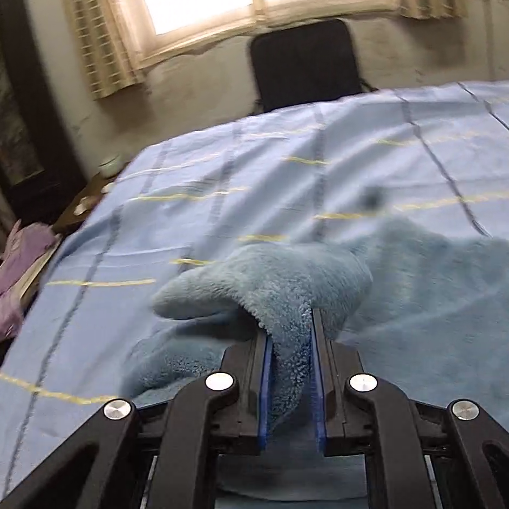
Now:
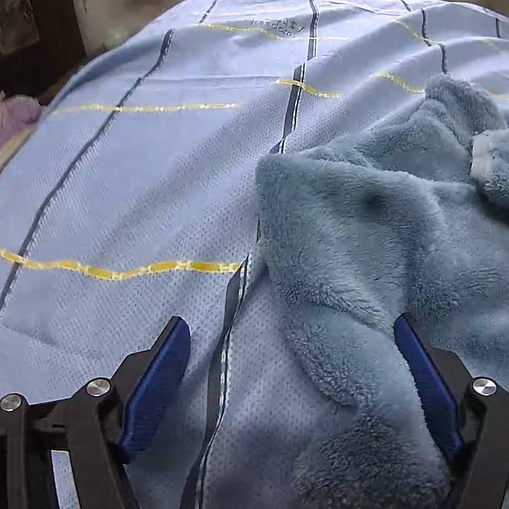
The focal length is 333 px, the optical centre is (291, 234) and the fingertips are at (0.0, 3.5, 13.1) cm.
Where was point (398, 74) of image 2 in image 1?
[263, 229]
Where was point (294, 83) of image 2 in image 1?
[183, 261]
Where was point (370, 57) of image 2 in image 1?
[257, 207]
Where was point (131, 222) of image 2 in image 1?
[92, 371]
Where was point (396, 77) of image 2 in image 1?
[258, 235]
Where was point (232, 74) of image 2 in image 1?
[155, 248]
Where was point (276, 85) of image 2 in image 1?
[174, 262]
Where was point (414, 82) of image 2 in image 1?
[279, 231]
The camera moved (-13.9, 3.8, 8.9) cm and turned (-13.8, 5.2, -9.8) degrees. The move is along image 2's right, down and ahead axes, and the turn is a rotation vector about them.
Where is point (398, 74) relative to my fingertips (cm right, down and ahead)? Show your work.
In image 1: (263, 229)
Lens distortion: too large to triangulate
Depth by eye ≈ 23.9 cm
Right of the camera ≈ 8.7 cm
Down from the camera ≈ -13.1 cm
From the fingertips = (right, down, depth) − fingertips = (8.7, -13.1, 23.9) − (0.0, 3.5, 13.1) = (8.7, -16.6, 10.8) cm
Between the fingers? no
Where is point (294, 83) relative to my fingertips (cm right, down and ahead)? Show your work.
In image 1: (183, 261)
Lens distortion: large, but it mostly cancels out here
With the camera's turn undone = (183, 261) rotated by (13.8, -5.2, 9.8) degrees = (150, 158)
Parallax in x = 150 − 294 = -144 px
Pixels from centre = 150 − 291 = -141 px
Depth = (focal length × move right − pixels from centre × move ahead) / parallax = (333 × (-13.9) − (-141) × 8.9) / (-144) = (-4628.7 − (-1254.9)) / (-144) = -3373.8 / (-144) = 23.4 cm
Right of the camera ≈ 0.3 cm
Down from the camera ≈ -11.5 cm
From the fingertips = (right, down, depth) − fingertips = (0.3, -11.5, 23.4) − (0.0, 3.5, 13.1) = (0.3, -15.0, 10.3) cm
Between the fingers? no
